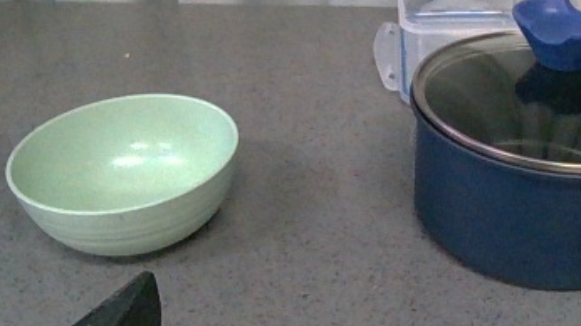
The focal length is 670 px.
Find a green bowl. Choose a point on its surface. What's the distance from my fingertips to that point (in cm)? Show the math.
Where the fingertips would meet: pixel (419, 291), depth ≈ 10.0 cm
Green bowl: pixel (121, 175), depth ≈ 44.9 cm
Ahead = object depth − fingertip depth = 44.9 − 10.0 = 34.9 cm
Right of the fingertips ≈ -17.3 cm
Down from the fingertips ≈ 0.1 cm
Straight-line distance = √(ahead² + right² + down²) = √(34.9² + (-17.3)² + 0.1²) = 39.0 cm
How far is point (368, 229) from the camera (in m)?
0.420
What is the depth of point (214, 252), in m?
0.401
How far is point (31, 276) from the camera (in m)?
0.382
